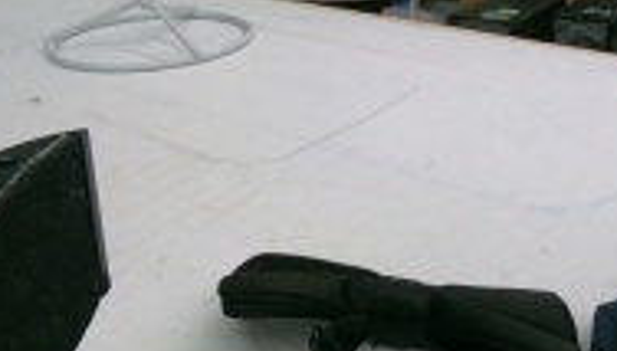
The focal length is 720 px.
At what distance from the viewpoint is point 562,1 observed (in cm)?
178.9

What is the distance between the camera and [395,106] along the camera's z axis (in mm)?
366

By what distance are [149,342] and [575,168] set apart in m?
0.184

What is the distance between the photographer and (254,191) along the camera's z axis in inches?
11.43

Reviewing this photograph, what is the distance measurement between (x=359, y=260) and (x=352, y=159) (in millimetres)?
79

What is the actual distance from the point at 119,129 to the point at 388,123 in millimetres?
132

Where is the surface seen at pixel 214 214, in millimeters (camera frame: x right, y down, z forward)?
(-35, 14, 276)

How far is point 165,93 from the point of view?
40.4 cm

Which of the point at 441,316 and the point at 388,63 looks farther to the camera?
the point at 388,63

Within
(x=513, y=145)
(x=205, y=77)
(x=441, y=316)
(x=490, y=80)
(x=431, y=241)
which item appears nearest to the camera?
(x=441, y=316)

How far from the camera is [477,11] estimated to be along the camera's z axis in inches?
65.99

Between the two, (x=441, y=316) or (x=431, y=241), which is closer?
(x=441, y=316)

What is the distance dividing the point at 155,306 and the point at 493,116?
19.7cm

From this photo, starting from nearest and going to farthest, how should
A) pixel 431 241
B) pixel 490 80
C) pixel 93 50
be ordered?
pixel 431 241, pixel 490 80, pixel 93 50

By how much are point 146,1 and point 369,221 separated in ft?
0.956

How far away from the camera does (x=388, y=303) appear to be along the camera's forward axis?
0.637ft

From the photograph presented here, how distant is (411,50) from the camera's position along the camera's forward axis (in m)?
0.456

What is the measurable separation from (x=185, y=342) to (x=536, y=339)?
9.8 centimetres

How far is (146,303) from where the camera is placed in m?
0.228

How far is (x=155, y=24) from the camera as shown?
542 millimetres

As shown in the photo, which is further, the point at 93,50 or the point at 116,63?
the point at 93,50

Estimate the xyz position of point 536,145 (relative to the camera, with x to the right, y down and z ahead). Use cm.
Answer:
(10.4, -1.4, 31.6)

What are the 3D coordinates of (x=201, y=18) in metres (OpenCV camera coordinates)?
(-0.081, -0.122, 0.552)
